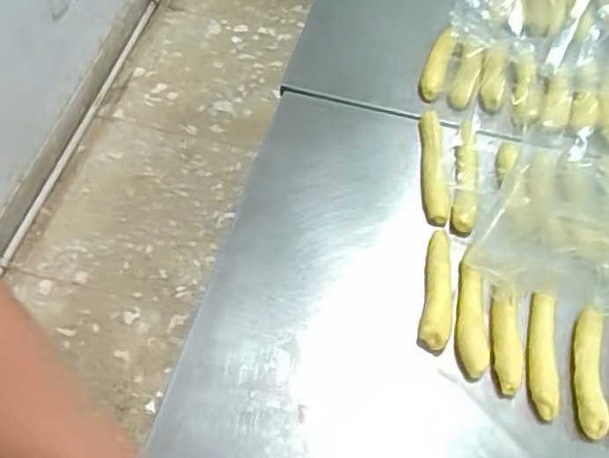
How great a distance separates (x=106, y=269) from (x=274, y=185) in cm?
89.0

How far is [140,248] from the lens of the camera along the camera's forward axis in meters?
1.465

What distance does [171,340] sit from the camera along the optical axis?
4.370ft

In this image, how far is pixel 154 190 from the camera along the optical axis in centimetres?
156.3

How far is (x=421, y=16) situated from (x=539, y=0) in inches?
6.33

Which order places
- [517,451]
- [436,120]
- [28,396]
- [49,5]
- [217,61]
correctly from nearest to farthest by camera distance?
[28,396]
[517,451]
[436,120]
[49,5]
[217,61]

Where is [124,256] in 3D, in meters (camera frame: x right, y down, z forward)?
(-0.409, 0.063, 1.451)

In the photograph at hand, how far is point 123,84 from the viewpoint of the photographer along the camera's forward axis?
5.780 feet

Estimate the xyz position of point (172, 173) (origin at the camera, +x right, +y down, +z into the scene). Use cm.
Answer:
(-32.9, -13.9, 158.7)

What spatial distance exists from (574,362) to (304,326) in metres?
0.238

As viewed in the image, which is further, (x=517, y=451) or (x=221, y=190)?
(x=221, y=190)

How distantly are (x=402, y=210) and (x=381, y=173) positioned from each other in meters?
0.053

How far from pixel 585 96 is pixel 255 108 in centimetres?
109.7

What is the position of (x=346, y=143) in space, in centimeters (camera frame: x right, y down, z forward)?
(4.6, -9.5, 70.7)

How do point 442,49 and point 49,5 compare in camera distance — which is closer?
point 442,49

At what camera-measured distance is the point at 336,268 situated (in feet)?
2.027

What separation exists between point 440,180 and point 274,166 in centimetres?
17.3

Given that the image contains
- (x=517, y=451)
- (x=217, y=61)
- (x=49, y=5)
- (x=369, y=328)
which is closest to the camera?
(x=517, y=451)

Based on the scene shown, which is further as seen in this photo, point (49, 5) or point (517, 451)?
point (49, 5)

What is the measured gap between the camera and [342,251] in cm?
62.9

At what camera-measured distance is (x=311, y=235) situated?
63.3 centimetres

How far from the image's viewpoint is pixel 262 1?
1.996 m

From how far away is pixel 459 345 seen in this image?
56.7cm
